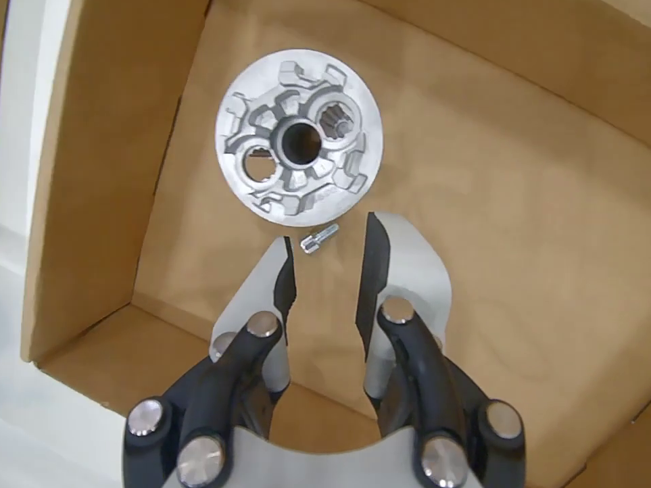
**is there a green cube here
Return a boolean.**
False

